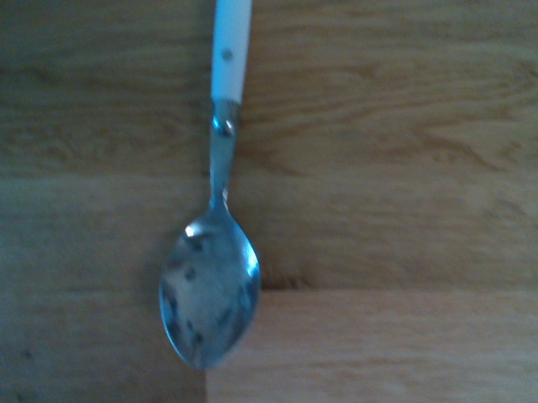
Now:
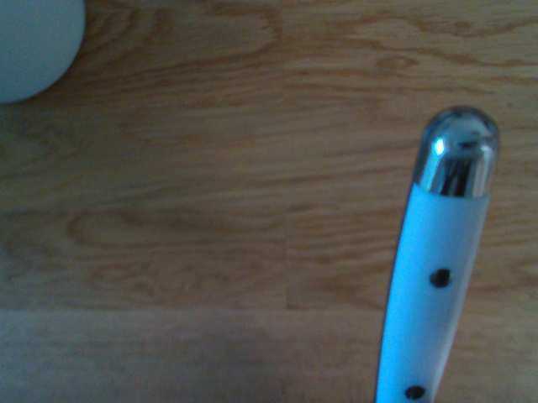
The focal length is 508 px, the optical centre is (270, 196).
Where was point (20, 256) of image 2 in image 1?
out of view
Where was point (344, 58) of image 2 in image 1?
out of view
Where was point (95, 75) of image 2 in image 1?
out of view
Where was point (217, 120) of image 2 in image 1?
out of view
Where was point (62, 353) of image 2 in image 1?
out of view
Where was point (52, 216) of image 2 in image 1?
out of view
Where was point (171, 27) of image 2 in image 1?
out of view
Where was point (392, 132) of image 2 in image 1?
out of view
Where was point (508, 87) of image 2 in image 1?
out of view
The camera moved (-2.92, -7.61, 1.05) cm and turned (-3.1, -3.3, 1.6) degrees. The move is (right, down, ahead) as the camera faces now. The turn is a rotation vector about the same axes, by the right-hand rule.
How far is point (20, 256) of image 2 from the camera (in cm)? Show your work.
Same point in image 1: out of view, so can't triangulate
Estimated depth: about 23.7 cm
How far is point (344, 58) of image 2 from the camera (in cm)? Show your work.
Same point in image 1: out of view, so can't triangulate
Estimated depth: about 22.3 cm
